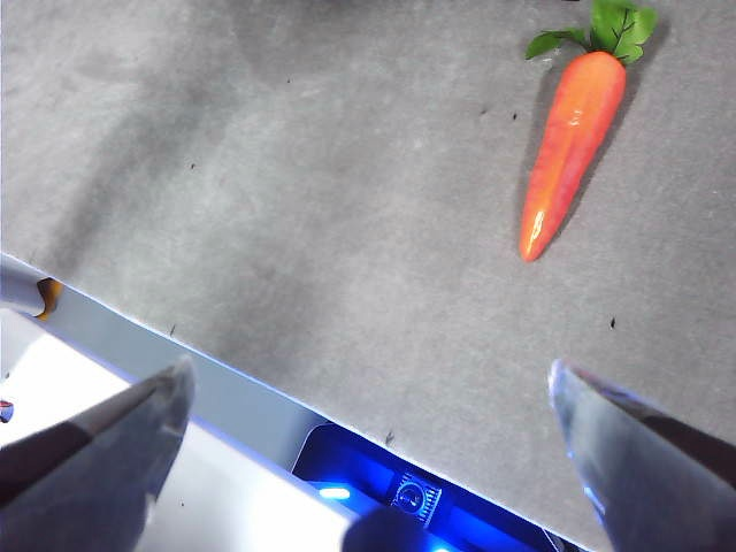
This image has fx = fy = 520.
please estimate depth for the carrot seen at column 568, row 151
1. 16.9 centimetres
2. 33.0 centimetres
2
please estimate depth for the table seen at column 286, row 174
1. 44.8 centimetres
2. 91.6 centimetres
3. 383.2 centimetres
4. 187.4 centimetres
1
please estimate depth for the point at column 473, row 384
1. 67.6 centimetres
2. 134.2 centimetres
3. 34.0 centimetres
3
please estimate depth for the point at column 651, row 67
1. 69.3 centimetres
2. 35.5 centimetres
2
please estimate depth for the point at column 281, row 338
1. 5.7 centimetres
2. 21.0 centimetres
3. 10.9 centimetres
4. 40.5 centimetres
4
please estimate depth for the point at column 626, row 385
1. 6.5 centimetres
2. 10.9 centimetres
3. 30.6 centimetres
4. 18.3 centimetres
3
